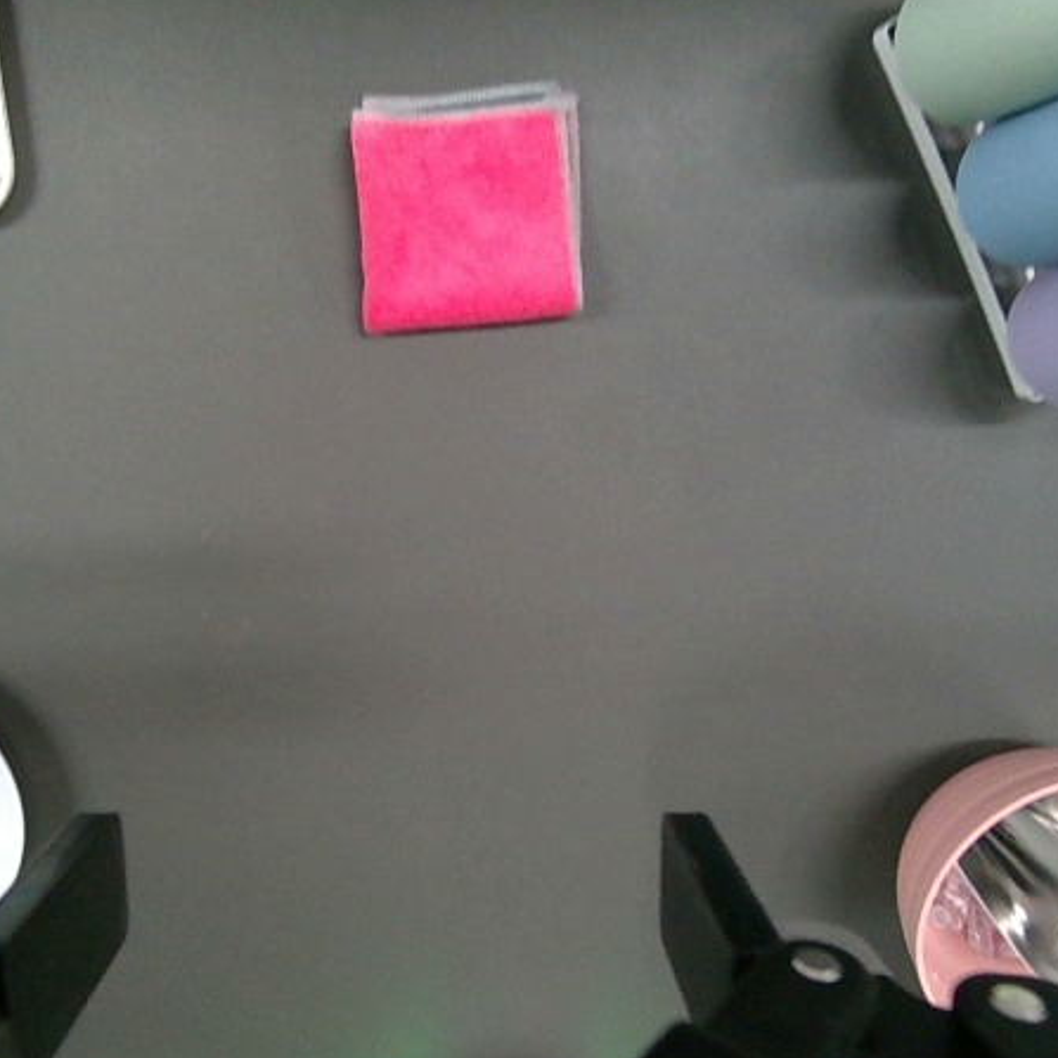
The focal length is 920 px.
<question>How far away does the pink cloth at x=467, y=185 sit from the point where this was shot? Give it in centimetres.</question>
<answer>49.0cm</answer>
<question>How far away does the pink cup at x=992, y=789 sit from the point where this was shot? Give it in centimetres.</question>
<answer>51.4cm</answer>
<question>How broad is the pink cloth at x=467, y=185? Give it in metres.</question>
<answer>0.116m</answer>
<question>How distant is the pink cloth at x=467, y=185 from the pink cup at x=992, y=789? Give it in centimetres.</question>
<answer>44.7cm</answer>
